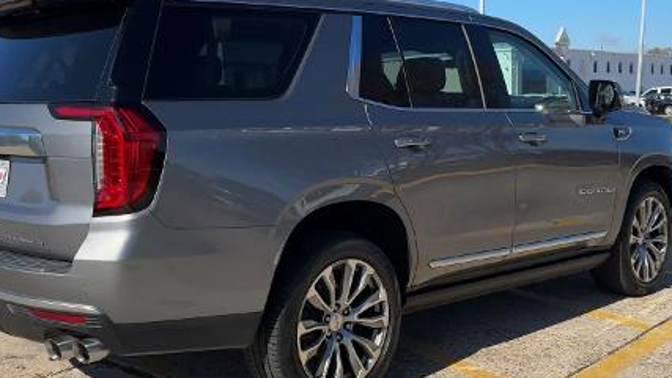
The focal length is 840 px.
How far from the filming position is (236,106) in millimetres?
3514

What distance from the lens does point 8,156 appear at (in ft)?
11.7

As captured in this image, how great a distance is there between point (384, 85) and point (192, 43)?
1.09 meters

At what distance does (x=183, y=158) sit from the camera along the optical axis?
328 cm

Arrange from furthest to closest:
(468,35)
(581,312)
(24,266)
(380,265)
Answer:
(581,312) > (468,35) > (380,265) > (24,266)

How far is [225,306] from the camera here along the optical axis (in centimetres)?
343

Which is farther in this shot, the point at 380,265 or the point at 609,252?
the point at 609,252

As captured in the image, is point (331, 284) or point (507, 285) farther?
point (507, 285)

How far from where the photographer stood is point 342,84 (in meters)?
3.97

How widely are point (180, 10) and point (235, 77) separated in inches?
14.3

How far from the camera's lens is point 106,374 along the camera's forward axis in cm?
442

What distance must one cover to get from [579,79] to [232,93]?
283 centimetres

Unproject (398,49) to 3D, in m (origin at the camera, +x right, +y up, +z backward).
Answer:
(0.32, 0.72, -4.37)

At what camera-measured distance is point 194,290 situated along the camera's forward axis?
11.0ft

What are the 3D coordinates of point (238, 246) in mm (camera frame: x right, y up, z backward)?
(-400, -235, -3426)

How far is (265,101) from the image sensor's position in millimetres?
3630

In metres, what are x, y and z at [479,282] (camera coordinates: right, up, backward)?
(0.79, -0.52, -4.68)

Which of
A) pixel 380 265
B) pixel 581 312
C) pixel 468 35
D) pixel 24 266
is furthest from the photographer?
pixel 581 312

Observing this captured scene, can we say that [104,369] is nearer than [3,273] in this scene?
No

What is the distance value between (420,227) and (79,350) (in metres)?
1.77

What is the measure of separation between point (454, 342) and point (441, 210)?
1089 millimetres

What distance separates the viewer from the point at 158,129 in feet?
10.7

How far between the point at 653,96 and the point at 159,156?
187ft
